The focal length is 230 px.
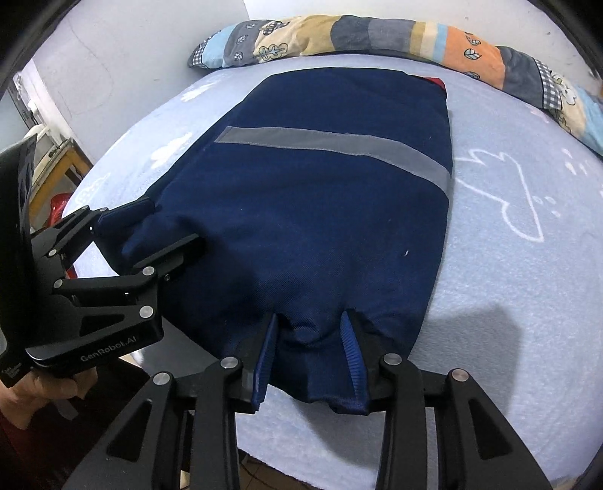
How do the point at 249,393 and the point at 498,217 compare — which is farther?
the point at 498,217

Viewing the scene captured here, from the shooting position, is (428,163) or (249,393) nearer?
(249,393)

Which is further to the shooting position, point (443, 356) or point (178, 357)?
point (178, 357)

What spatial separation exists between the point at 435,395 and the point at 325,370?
0.193 ft

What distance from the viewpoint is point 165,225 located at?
0.486ft

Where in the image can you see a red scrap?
[433, 80]

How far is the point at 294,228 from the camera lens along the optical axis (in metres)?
0.137

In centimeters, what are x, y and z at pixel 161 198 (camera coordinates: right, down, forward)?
(-12.4, -5.1, 16.9)

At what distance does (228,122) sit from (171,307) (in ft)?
0.603

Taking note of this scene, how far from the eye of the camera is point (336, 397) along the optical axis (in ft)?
0.327

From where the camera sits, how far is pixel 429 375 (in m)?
0.070

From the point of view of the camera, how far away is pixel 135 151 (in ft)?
1.295

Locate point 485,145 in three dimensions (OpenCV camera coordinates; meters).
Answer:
(0.220, -0.137, 0.194)

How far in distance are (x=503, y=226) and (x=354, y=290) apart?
0.155 m

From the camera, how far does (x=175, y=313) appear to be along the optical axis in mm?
132

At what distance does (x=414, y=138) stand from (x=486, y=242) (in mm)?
103

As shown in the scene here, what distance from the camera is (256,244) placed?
0.136 meters

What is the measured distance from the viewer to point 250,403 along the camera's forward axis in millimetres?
62
